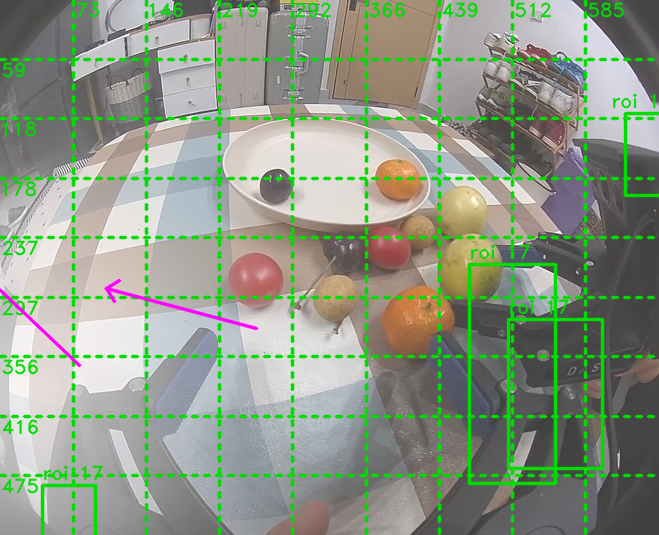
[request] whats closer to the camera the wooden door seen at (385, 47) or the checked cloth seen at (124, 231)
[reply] The checked cloth
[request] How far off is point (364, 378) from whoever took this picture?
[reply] 131 mm
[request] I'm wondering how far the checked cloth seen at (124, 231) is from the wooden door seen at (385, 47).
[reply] 2786 mm
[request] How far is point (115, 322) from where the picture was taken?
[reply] 128 mm
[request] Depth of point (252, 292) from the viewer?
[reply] 137 mm
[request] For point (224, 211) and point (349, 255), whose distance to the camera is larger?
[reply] Point (224, 211)
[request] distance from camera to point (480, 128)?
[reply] 1378 mm
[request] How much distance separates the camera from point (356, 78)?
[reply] 2065 mm
